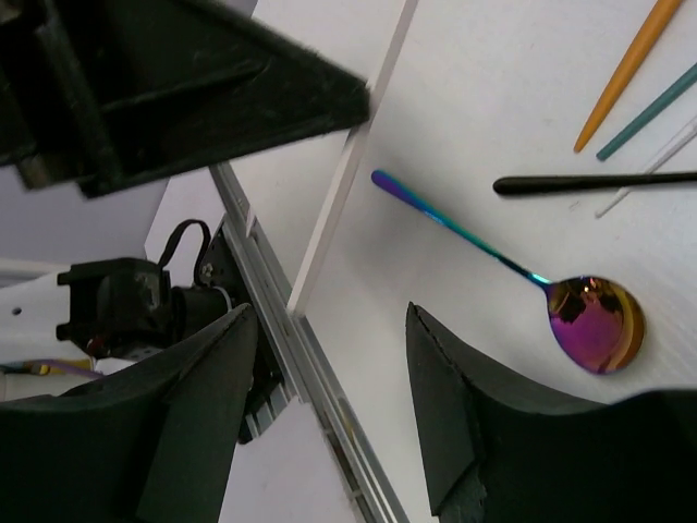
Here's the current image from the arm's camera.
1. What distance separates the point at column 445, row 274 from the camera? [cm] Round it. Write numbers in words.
twenty-six centimetres
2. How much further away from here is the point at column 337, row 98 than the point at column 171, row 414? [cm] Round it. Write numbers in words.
five centimetres
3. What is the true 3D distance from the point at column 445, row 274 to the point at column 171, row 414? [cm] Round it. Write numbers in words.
twenty-one centimetres
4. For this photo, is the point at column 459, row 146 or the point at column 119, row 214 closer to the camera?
the point at column 459, row 146
